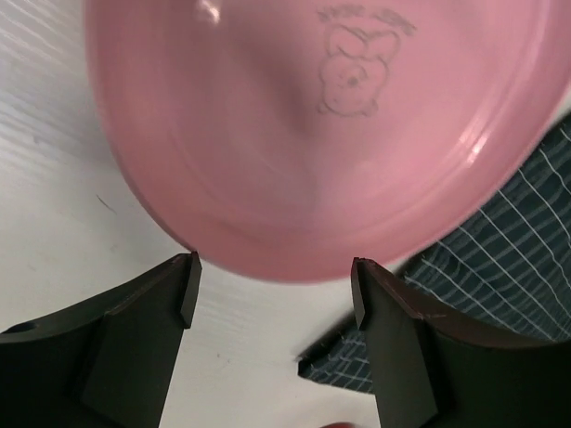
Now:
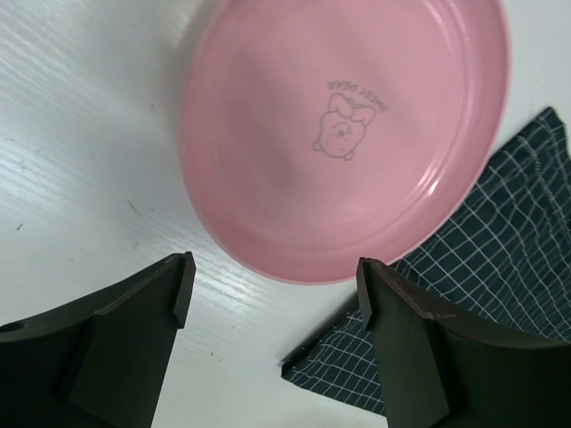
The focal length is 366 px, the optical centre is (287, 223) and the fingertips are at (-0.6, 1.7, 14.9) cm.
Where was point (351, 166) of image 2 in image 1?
[372, 123]
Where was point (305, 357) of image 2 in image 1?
[325, 355]
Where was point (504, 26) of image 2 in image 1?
out of view
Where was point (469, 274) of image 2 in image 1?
[518, 258]
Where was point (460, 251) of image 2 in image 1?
[510, 233]
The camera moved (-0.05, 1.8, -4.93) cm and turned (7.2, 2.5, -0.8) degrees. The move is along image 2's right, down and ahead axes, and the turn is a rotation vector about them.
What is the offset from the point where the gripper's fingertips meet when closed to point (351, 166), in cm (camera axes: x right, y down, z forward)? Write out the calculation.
Same point in image 1: (372, 123)
Lens distortion: small
Without the rotation = (372, 123) rotated by (-7.2, -2.5, 0.8) degrees = (354, 173)
Disparity in y = 173 − 166 = 7 px, too small to triangulate
Estimated depth ≈ 23.6 cm
Right of the camera = (x − centre x) × depth / focal length = (351 − 287) × 23.6 / 366 = 4.1 cm
Down from the camera = (y − centre y) × depth / focal length = (166 − 223) × 23.6 / 366 = -3.7 cm
Offset = (right, down, depth) − fingertips = (4.1, -3.7, 23.6) − (-0.6, 1.7, 14.9) = (4.7, -5.4, 8.7) cm
Between the fingers? no
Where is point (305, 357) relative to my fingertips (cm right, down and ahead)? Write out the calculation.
Same point in image 1: (325, 355)
Lens distortion: small
Without the rotation = (325, 355) rotated by (-7.2, -2.5, 0.8) degrees = (308, 410)
Disparity in y = 410 − 357 = 53 px
Pixels from centre = 410 − 223 = 187 px
Depth = (focal length × move down − pixels from centre × move ahead) / disparity = (366 × 1.8 − 187 × (-4.93)) / 53 = (658.8 − (-921.91)) / 53 = 1580.71 / 53 = 29.8 cm
Right of the camera = (x − centre x) × depth / focal length = (305 − 287) × 29.8 / 366 = 1.5 cm
Down from the camera = (y − centre y) × depth / focal length = (357 − 223) × 29.8 / 366 = 10.9 cm
Offset = (right, down, depth) − fingertips = (1.5, 10.9, 29.8) − (-0.6, 1.7, 14.9) = (2.1, 9.2, 14.9) cm
Between the fingers? no
